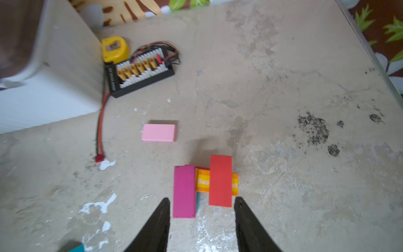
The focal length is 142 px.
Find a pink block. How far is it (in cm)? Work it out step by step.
Pixel: (158, 132)
Endpoints: (141, 132), (177, 133)
Apparent size = sqrt((177 - 141)^2 + (133 - 132)^2) = 36 px
True size ≈ 6.6 cm
Distance = focal length * true size / apparent size = 142 * 6.6 / 36 = 26.0 cm
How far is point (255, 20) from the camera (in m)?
0.332
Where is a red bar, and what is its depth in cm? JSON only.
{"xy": [219, 181], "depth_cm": 18.7}
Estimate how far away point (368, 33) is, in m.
0.341
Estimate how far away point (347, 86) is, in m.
0.268
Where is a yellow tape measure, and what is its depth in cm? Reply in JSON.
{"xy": [114, 49], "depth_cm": 31.5}
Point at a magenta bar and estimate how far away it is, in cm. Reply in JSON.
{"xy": [184, 191], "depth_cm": 18.6}
